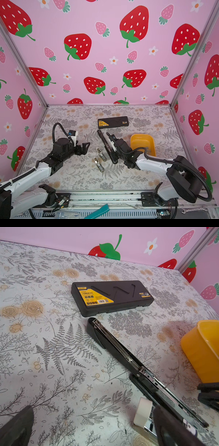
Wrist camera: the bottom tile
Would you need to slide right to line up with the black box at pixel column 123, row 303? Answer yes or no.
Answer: Yes
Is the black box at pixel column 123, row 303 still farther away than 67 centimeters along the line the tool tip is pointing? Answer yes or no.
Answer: No
